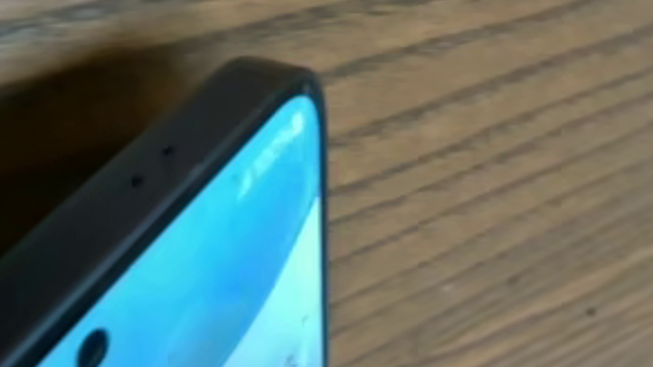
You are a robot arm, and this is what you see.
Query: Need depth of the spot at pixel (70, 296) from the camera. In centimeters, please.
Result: ~5.8 cm
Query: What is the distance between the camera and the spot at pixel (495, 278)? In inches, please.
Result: ~6.3 in
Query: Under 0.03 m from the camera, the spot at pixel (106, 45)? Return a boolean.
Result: False
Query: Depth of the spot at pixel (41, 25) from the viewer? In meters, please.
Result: ~0.073 m
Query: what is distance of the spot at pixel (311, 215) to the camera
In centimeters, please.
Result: ~8.2 cm
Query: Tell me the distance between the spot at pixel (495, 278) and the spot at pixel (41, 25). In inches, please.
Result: ~4.5 in
